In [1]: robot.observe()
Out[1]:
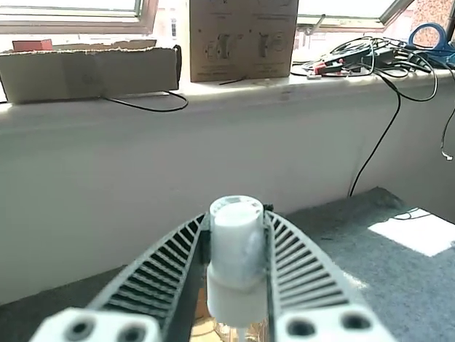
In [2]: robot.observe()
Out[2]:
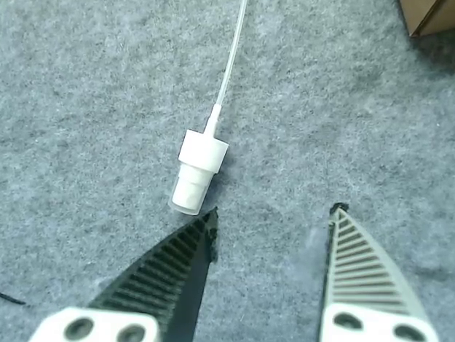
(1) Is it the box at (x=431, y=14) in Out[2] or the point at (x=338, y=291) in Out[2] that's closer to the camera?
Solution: The point at (x=338, y=291) in Out[2].
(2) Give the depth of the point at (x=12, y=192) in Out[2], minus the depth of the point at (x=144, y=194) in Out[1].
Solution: -273mm.
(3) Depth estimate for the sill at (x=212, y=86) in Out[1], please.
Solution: 465mm.
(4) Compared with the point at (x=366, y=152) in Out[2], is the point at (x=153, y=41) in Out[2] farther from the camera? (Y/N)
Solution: Y.
